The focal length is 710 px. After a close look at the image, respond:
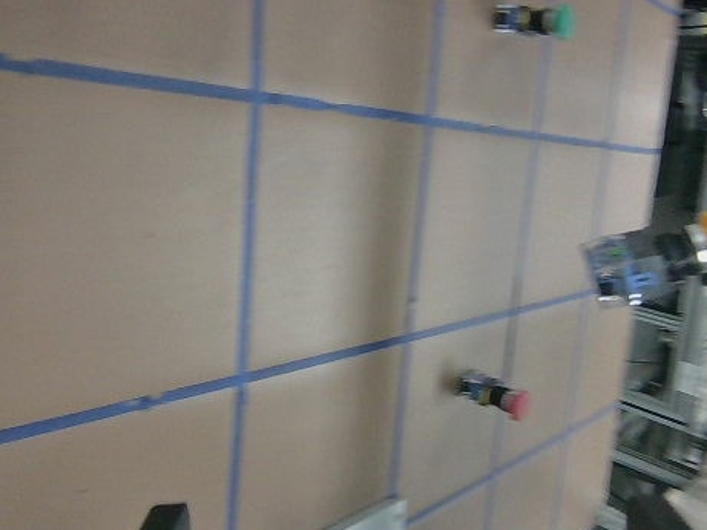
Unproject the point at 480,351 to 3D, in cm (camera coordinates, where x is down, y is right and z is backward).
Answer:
(11.0, 16.1, -90.3)

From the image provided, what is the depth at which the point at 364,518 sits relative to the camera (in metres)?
0.780

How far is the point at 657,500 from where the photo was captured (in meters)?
0.142

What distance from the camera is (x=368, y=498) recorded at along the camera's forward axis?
2.582ft

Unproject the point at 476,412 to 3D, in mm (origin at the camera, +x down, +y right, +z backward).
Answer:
(190, 158, -918)

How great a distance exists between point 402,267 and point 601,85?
1.507 ft

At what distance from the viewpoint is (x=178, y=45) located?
51.3cm

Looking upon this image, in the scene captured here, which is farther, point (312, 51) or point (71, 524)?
point (312, 51)

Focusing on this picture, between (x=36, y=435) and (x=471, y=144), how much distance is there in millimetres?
536

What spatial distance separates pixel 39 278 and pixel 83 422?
0.380ft

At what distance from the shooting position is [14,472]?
0.485 metres

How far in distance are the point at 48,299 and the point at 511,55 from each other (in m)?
0.586

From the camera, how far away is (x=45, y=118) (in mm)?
455

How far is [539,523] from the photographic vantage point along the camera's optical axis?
3.605 feet

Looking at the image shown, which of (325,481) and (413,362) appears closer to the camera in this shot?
(325,481)

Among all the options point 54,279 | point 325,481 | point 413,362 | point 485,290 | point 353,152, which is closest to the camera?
point 54,279

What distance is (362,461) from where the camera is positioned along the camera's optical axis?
76.8 centimetres

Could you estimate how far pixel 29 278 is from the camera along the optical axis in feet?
1.538

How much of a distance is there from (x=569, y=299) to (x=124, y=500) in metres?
0.706

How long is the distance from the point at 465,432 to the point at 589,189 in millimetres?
392

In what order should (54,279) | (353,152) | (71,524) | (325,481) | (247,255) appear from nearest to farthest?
(54,279) → (71,524) → (247,255) → (353,152) → (325,481)

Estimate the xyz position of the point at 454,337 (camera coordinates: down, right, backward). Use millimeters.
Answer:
(87, 121, -854)

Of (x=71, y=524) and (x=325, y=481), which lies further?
(x=325, y=481)
